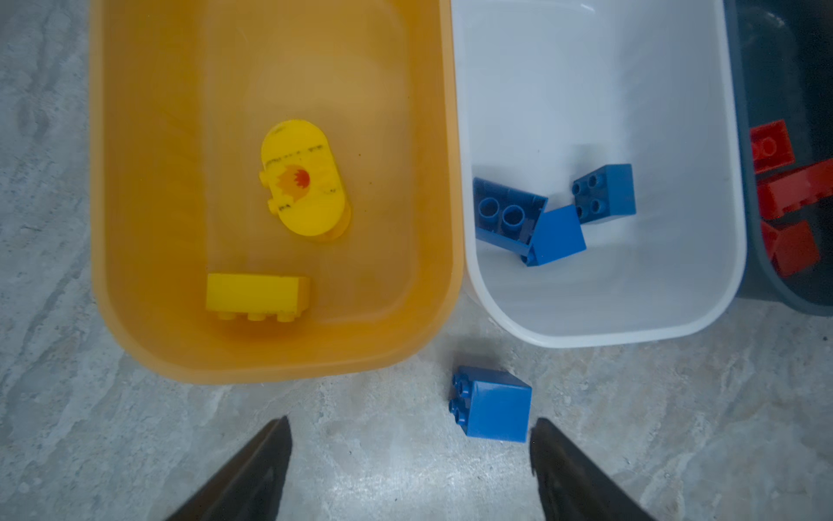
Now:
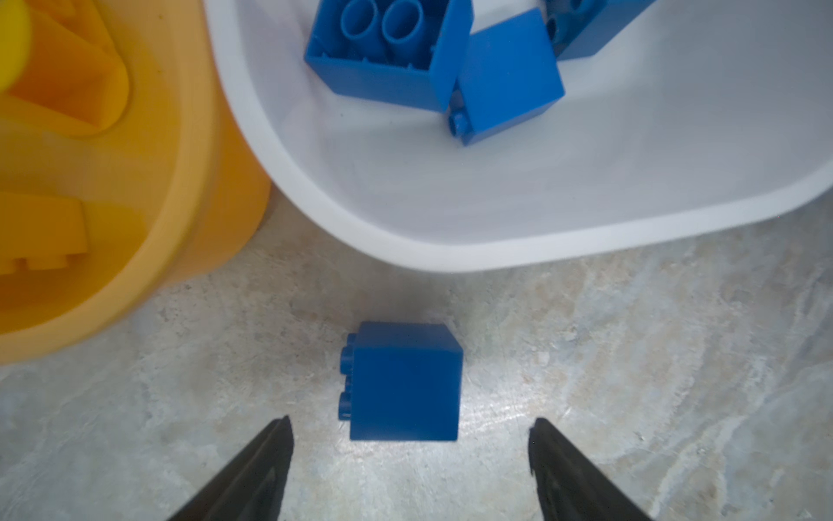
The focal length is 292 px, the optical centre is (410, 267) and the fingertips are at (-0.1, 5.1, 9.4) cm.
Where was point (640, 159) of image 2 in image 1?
[626, 287]
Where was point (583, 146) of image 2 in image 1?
[594, 274]
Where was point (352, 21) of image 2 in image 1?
[484, 208]
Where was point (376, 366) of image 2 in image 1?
[485, 392]
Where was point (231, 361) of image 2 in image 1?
[377, 383]
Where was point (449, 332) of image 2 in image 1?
[514, 376]
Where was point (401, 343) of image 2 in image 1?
[496, 380]
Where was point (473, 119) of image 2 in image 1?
[537, 257]
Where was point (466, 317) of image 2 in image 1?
[522, 369]
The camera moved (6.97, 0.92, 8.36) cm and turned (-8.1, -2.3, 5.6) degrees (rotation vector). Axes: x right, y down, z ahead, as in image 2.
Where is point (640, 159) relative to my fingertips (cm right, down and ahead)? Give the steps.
Match in image 1: (626, 287)
Lens distortion: small, but non-square pixels can throw off triangulation
Depth ≈ 12.0 cm
Right of the camera ≈ 9.5 cm
Down from the camera ≈ -4.1 cm
From the fingertips = (right, down, depth) - fingertips = (9.5, -4.1, 12.0) - (-0.1, 5.1, 9.4) = (9.6, -9.2, 2.6) cm
If I closed now, would that point be between the fingertips? no
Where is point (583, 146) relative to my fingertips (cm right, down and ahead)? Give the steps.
Match in image 1: (594, 274)
Lens distortion: small, but non-square pixels can throw off triangulation
Depth ≈ 12.9 cm
Right of the camera ≈ 7.7 cm
Down from the camera ≈ -5.0 cm
From the fingertips = (right, down, depth) - fingertips = (7.7, -5.0, 12.9) - (-0.1, 5.1, 9.4) = (7.8, -10.1, 3.5) cm
If I closed now, would that point be between the fingertips? no
